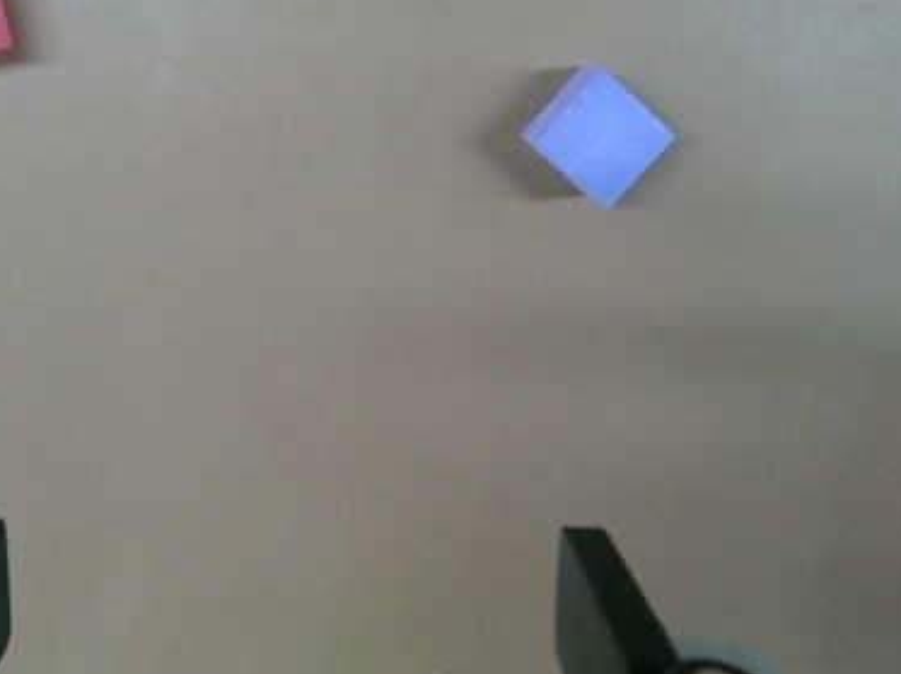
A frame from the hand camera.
forward reach from the fingertips to the purple block at 595,131 ... 39.3 cm
the purple block at 595,131 side-to-side offset from the gripper axis ... right by 15.7 cm
